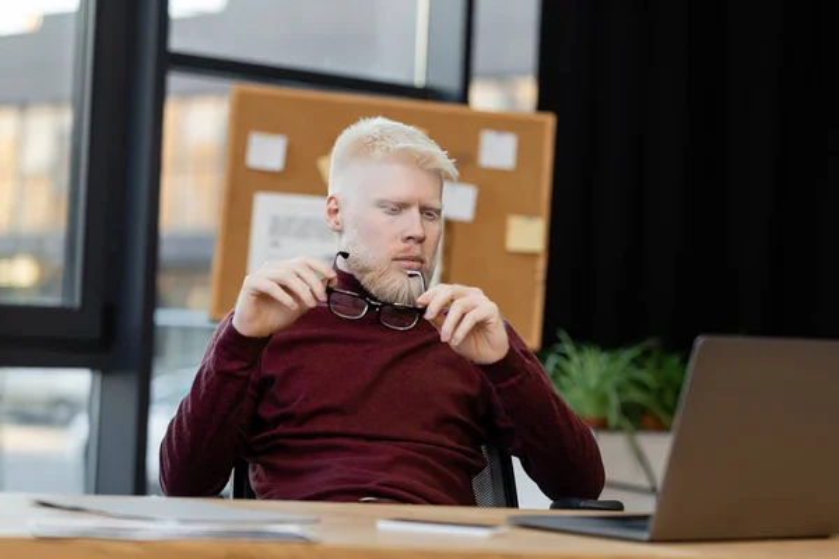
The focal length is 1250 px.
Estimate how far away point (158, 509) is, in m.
1.153
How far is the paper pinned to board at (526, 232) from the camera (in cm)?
377.1
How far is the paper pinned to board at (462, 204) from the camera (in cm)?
373.0
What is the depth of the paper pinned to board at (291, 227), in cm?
358.8
